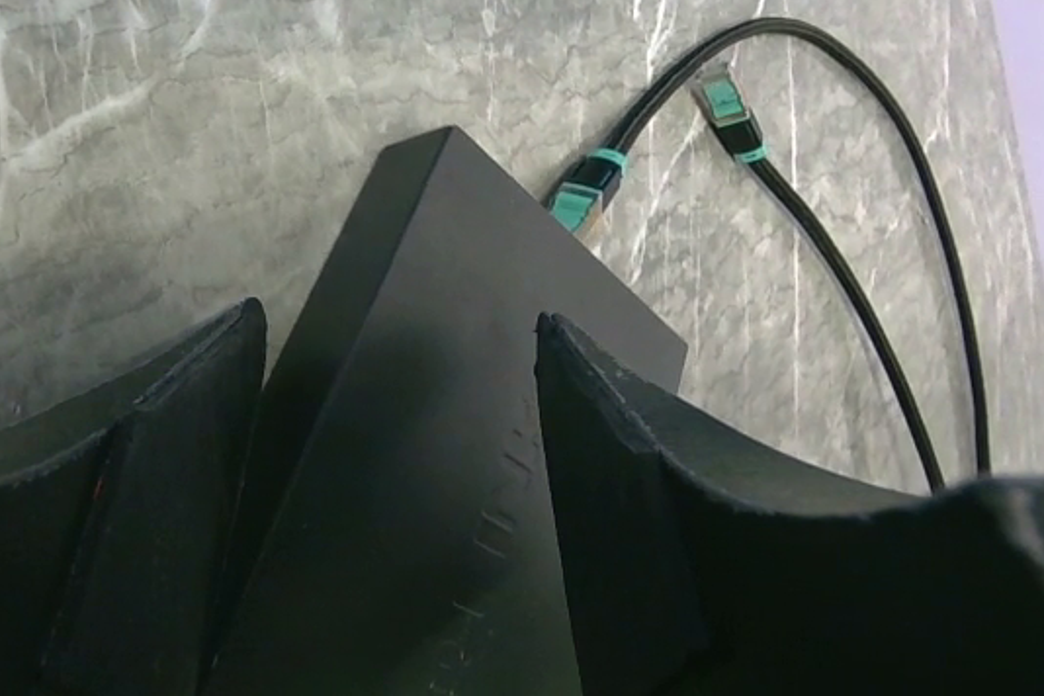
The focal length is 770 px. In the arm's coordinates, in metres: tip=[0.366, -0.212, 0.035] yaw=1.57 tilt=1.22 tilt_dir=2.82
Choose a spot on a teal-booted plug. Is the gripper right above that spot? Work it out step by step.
Teal-booted plug: pixel (718, 98)
Where the gripper would land: (397, 326)
Error right in the image ≈ 0.158 m
Error up in the image ≈ 0.096 m
Image right, in the arm's axes = (cos(yaw), sin(yaw)) = (cos(1.57), sin(1.57)) = (0.001, 1.000)
Image up, in the arm's axes = (-sin(yaw), cos(yaw)) = (-1.000, 0.001)
Move = error right × image right + error up × image up = 0.158 × (0.001, 1.000) + 0.096 × (-1.000, 0.001) = (-0.096, 0.158) m
Target = tip + move = (0.366, -0.212) + (-0.096, 0.158) = (0.270, -0.054) m
Distance to move = √((-0.096)² + 0.158²) = 0.185 m
Lined up (within 0.02 m)? 0.185 ≥ 0.02, so no
